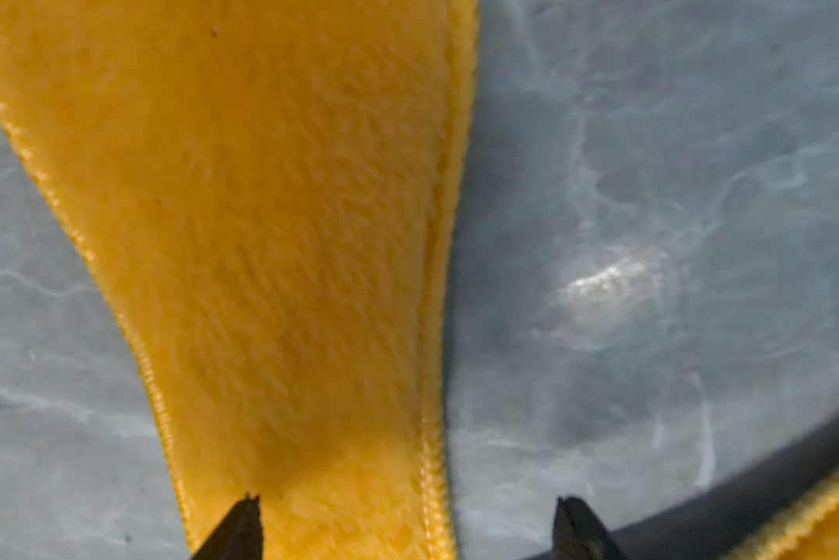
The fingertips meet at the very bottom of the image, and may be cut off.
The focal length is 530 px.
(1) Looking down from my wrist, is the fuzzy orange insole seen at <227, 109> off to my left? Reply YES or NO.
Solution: YES.
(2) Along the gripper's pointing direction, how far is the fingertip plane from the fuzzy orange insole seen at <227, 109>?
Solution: 26 mm.
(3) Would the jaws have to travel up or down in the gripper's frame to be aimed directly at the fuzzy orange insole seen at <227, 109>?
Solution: Up.
